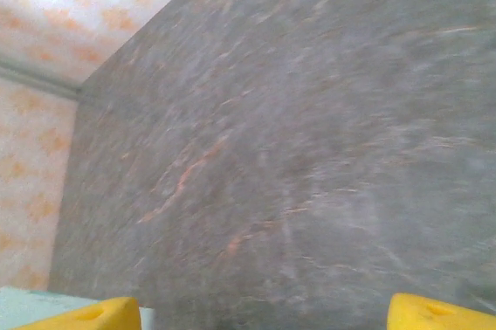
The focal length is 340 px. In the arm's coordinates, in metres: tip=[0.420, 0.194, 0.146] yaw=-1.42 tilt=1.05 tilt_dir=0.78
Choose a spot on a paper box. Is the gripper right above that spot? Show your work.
Paper box: pixel (13, 303)
Where the gripper would land: (435, 302)
Offset right in the picture ≈ -0.198 m
Offset up in the picture ≈ 0.000 m
Picture right, in the arm's axes = (cos(yaw), sin(yaw)) = (cos(-1.42), sin(-1.42)) = (0.150, -0.989)
Picture up, in the arm's axes = (-sin(yaw), cos(yaw)) = (0.989, 0.150)
Move = offset right * picture right + offset up * picture up = -0.198 * (0.150, -0.989) + 0.000 * (0.989, 0.150) = (-0.030, 0.196) m
Target = tip + move = (0.420, 0.194) + (-0.030, 0.196) = (0.390, 0.390) m
Length of the move = sqrt((-0.030)^2 + 0.196^2) = 0.198 m
Lined up (within 0.02 m)? 0.198 >= 0.02, so no
